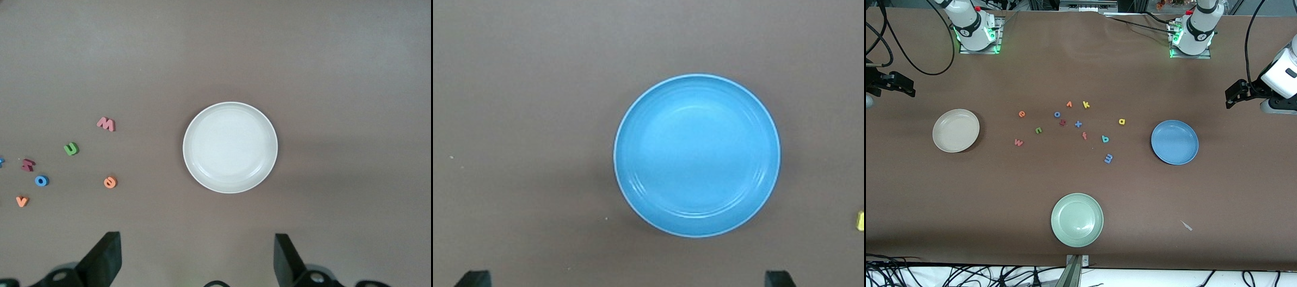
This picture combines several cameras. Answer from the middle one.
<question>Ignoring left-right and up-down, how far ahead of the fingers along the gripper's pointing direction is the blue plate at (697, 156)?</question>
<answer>400 mm.</answer>
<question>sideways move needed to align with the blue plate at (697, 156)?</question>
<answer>57 mm right.</answer>
